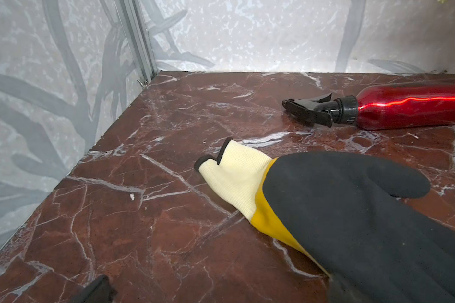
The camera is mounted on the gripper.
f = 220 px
In the gripper's forward direction, the gap from the tips to the glove measures 3.0 inches.
